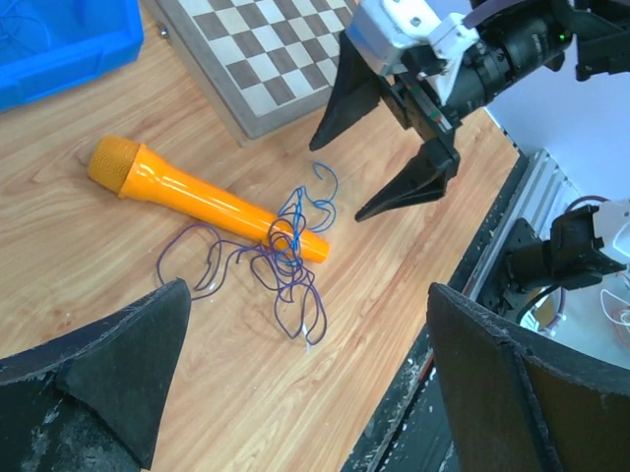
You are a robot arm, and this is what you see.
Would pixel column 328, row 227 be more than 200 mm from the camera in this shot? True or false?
True

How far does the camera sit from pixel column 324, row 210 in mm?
488 mm

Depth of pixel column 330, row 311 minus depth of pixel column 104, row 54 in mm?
102 mm

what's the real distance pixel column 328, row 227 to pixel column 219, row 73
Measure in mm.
201 mm

